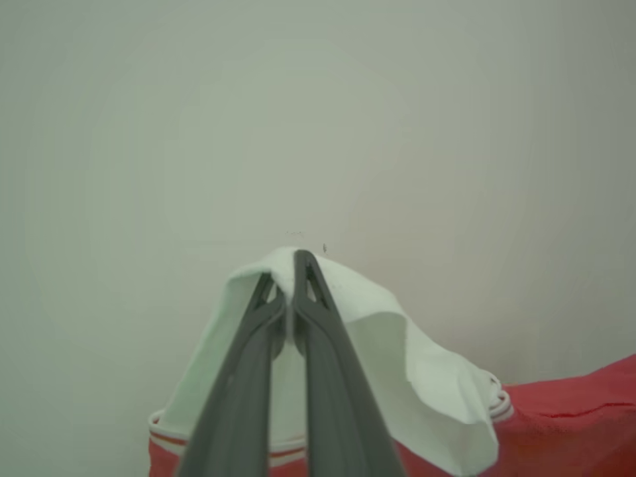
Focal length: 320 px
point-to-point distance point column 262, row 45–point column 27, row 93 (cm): 23
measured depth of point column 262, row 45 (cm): 32
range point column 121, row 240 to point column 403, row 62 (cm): 37
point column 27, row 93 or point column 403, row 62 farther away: point column 403, row 62
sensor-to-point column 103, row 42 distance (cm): 28
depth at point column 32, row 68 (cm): 26
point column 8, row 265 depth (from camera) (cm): 27
